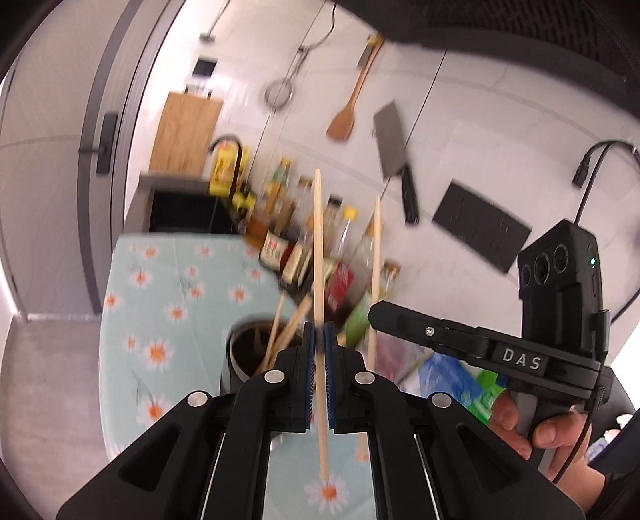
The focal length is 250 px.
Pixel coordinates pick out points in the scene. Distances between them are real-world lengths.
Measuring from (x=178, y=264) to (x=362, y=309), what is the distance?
437 millimetres

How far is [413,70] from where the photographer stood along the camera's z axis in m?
0.415

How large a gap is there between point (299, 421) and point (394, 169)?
507 mm

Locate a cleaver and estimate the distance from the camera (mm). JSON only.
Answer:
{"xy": [394, 148], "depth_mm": 469}

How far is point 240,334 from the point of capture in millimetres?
245

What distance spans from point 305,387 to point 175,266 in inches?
21.97

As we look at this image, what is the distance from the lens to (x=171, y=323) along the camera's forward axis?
0.386 metres

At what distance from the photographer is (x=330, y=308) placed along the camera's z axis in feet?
1.834

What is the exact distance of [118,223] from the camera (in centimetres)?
86.9

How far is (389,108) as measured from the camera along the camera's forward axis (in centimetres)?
46.2

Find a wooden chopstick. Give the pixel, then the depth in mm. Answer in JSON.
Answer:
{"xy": [319, 248], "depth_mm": 136}

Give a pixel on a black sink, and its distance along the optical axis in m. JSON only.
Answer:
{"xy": [188, 212], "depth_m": 0.965}

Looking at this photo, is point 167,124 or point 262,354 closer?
point 262,354

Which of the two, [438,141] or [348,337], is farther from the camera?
[348,337]

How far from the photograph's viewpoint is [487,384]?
300 millimetres

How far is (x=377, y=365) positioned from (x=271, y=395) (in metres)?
0.375

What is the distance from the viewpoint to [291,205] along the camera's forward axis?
581 millimetres

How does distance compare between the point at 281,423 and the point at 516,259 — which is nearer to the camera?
the point at 281,423

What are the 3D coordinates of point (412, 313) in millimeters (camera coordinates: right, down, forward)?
(54, 27, 139)

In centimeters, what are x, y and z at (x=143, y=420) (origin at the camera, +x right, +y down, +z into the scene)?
(-24.2, 20.7, 22.0)

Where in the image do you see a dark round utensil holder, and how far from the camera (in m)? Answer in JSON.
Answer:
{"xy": [244, 352], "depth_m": 0.256}
